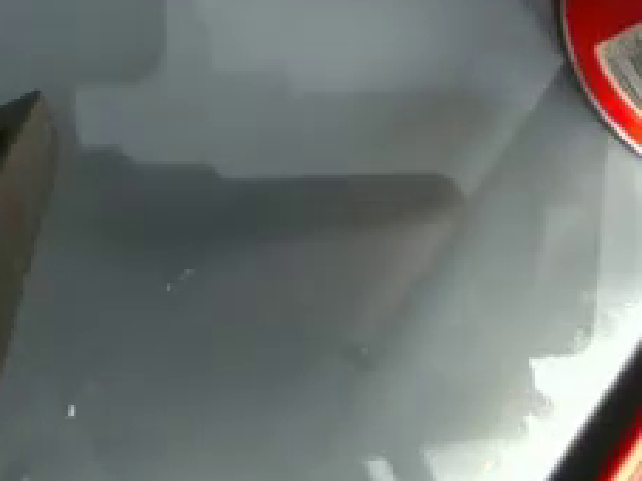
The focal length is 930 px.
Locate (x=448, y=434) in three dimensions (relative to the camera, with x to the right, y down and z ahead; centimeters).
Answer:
(2.2, 3.4, 16.5)

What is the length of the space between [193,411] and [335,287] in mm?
32

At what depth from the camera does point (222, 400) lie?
0.524ft

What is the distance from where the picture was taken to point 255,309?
0.16m

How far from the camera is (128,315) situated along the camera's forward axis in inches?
6.24

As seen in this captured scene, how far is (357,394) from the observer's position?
163 mm

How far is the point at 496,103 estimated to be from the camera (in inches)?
6.56

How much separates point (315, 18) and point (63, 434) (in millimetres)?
83

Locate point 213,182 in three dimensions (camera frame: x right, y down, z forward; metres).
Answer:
(-0.018, -0.010, 0.161)

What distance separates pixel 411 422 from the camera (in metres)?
0.16

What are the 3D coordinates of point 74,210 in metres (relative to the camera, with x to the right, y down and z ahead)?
(-0.041, -0.005, 0.158)

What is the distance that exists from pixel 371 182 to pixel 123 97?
0.149 feet

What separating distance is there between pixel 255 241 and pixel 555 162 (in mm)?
56

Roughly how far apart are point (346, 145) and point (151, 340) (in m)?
0.05

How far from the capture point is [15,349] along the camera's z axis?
15.6 centimetres

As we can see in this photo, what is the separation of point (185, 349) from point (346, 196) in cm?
3.8

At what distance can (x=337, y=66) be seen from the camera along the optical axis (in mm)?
164

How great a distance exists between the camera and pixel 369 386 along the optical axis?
0.16 meters
